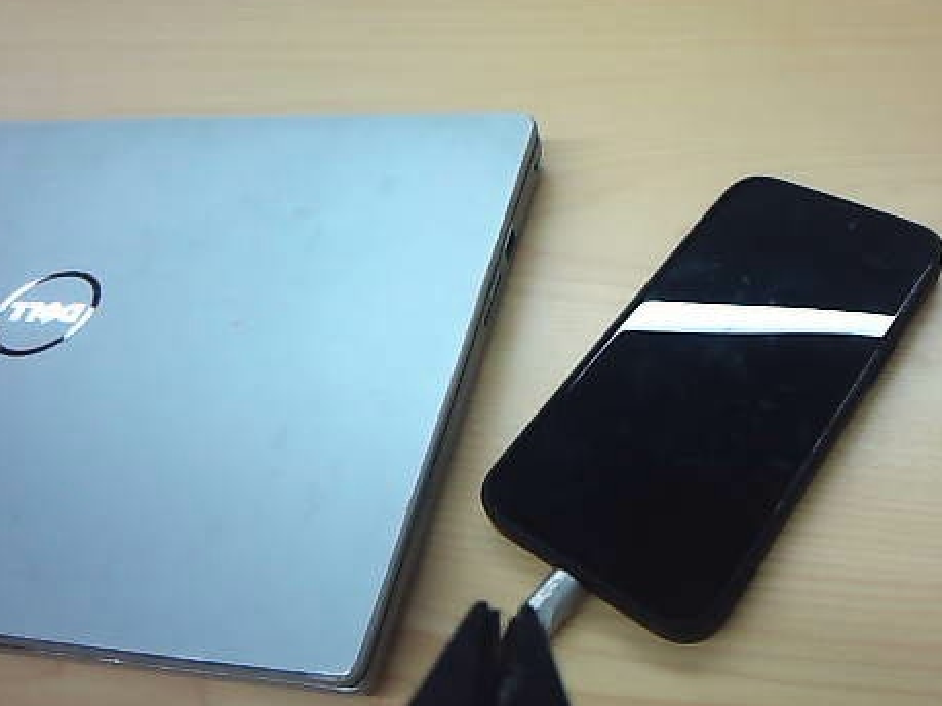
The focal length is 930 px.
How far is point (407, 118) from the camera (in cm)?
39.1
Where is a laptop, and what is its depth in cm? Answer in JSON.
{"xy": [214, 411], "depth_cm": 29.5}
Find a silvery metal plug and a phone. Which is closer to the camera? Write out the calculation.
Silvery metal plug: at (553, 600), depth: about 25.0 cm
Phone: at (717, 399), depth: about 28.1 cm
Comparison: 25.0 < 28.1
Answer: silvery metal plug
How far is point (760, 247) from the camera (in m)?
0.322
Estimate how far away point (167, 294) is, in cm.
33.6
